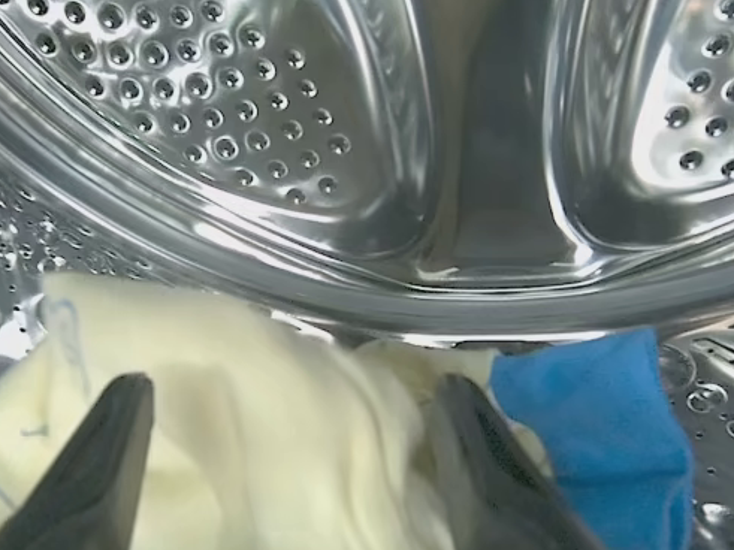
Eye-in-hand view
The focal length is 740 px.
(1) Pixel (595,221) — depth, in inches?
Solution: 12.4
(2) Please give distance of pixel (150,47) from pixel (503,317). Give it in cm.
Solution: 18.8
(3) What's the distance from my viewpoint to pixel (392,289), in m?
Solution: 0.336
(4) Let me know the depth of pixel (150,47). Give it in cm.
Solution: 28.8
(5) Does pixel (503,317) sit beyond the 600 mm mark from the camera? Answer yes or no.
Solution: No
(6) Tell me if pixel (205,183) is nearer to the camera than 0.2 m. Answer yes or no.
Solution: No
